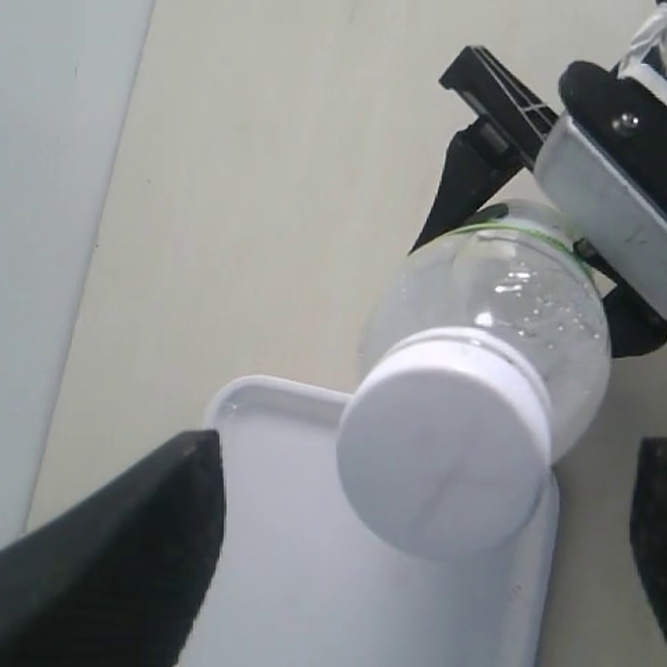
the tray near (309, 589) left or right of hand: Left
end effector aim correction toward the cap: Right by 1 millimetre / up by 7 millimetres
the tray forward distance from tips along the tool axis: 177 millimetres
